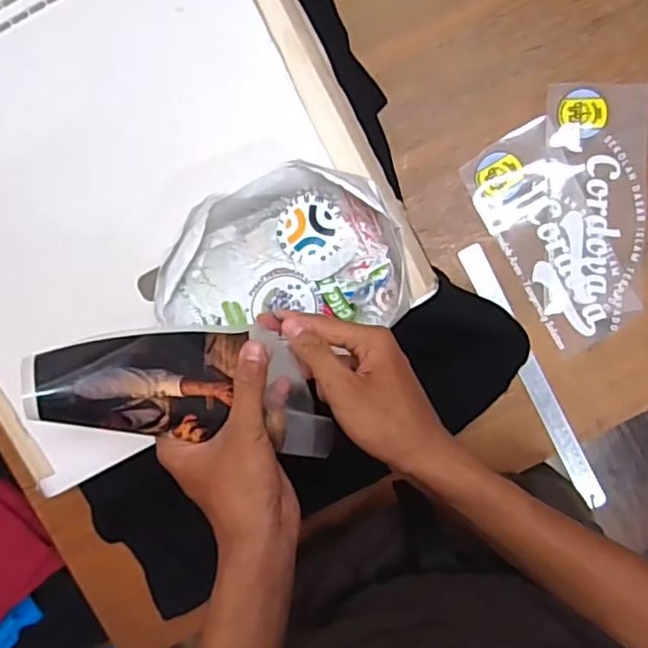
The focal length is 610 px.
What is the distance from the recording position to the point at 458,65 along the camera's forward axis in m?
0.663

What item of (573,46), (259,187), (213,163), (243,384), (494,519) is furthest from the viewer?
(573,46)

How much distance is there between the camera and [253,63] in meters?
0.526

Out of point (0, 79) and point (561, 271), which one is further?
point (561, 271)

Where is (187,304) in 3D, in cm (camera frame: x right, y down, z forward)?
(-11.1, -1.5, 51.9)

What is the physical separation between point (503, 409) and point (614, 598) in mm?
325

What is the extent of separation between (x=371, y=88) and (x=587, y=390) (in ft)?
1.358

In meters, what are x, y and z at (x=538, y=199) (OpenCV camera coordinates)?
(0.241, -0.137, 0.667)

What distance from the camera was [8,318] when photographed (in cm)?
56.0

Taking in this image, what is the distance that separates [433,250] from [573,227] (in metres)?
0.158

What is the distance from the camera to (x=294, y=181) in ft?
1.594

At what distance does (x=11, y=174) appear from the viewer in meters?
0.553

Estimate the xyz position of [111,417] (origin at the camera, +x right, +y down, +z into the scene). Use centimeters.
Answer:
(-12.8, 5.8, 38.2)

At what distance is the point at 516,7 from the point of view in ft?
2.151

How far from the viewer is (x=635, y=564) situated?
0.362 m

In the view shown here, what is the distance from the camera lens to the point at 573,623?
1.174 ft

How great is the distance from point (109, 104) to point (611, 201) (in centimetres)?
51.4

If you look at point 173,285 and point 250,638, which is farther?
point 173,285

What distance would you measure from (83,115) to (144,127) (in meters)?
0.050

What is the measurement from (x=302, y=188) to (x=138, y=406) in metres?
0.216

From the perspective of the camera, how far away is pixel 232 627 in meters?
0.370

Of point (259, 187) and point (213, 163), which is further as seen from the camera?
point (213, 163)

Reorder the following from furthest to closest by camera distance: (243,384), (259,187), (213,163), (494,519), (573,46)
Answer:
1. (573,46)
2. (213,163)
3. (259,187)
4. (243,384)
5. (494,519)
